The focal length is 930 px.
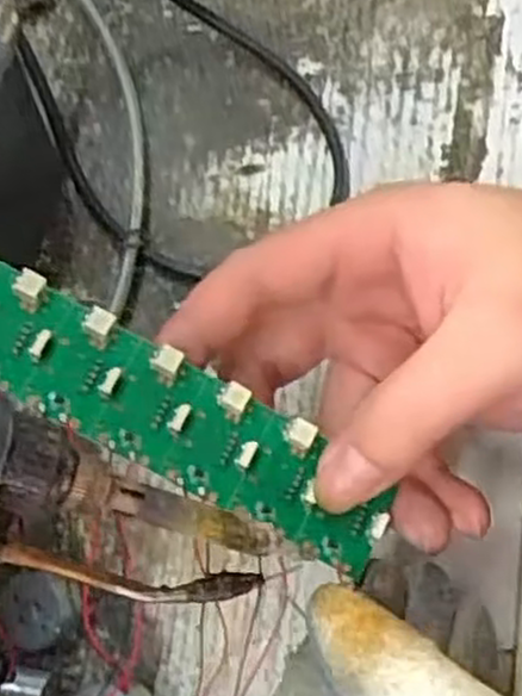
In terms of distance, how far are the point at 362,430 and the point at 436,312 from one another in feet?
0.121

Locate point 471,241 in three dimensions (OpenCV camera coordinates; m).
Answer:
(0.053, -0.026, 0.242)

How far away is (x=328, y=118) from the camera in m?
0.361

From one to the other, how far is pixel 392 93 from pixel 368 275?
0.136 meters

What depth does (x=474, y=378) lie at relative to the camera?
0.737ft

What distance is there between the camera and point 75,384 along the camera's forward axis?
0.777 ft

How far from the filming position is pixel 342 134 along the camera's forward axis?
14.19 inches

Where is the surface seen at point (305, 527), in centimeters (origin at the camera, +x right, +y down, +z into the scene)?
(1.2, 4.7, 24.0)

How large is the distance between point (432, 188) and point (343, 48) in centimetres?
14.0

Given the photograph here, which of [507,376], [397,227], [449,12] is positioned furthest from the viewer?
[449,12]

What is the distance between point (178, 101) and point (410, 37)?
9.2cm

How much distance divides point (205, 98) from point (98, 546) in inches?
6.94

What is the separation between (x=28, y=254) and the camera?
338mm

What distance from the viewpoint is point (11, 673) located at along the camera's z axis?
0.862 feet

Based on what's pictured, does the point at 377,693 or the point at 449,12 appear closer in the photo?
the point at 377,693

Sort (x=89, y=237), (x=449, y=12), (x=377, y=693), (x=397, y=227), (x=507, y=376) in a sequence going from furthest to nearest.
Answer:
1. (x=449, y=12)
2. (x=89, y=237)
3. (x=397, y=227)
4. (x=507, y=376)
5. (x=377, y=693)

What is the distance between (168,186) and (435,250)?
0.138 metres

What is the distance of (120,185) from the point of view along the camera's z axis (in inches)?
13.85

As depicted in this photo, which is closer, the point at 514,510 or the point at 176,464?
the point at 176,464

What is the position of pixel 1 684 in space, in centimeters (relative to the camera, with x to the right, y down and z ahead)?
(-7.6, 9.8, 26.1)

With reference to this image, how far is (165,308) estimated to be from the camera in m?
0.334

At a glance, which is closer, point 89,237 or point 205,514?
point 205,514

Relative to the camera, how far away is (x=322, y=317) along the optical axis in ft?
0.871
